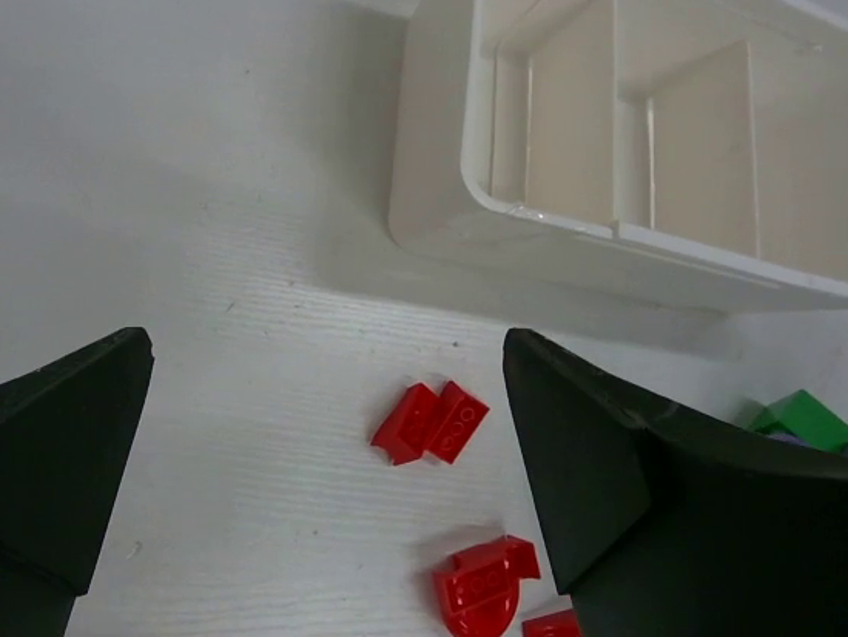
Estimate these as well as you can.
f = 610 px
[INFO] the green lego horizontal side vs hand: Right.
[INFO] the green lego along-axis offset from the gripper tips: 0.063 m.
